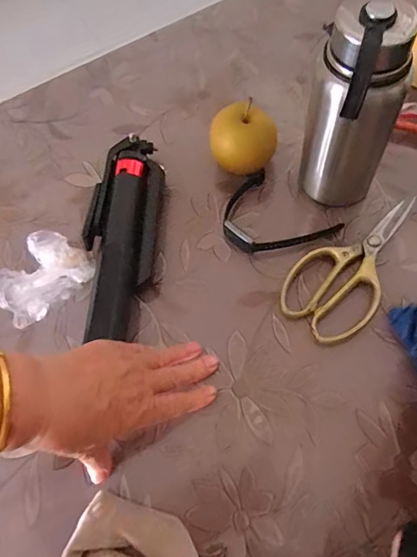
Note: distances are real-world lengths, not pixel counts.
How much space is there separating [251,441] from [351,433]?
95mm

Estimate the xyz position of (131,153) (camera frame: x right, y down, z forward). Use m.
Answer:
(-0.091, -0.150, 0.503)

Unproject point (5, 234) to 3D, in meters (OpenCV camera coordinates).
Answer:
(-0.240, -0.053, 0.517)

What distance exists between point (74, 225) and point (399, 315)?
38.2 cm

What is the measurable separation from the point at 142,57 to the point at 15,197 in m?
0.276

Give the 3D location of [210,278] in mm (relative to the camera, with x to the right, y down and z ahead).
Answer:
(2, 0, 469)

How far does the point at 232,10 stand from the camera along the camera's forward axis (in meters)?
0.648

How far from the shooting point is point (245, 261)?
470mm

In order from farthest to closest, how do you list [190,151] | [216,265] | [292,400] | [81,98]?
[81,98], [190,151], [216,265], [292,400]

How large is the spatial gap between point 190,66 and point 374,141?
323 mm

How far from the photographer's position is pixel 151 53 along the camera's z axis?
0.610 meters

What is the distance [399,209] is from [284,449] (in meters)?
0.288

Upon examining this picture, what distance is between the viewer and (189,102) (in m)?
0.566

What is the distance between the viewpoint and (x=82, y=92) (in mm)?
603

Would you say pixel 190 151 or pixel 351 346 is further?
pixel 190 151

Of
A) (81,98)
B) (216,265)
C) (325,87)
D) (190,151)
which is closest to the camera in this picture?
(325,87)

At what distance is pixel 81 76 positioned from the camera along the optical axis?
24.14 inches

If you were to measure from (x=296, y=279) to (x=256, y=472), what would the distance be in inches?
7.61

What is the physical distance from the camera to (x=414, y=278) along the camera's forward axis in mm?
440

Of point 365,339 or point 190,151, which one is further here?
point 190,151

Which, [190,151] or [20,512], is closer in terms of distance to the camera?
[20,512]

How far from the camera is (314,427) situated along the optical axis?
0.405m

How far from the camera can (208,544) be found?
0.377 metres
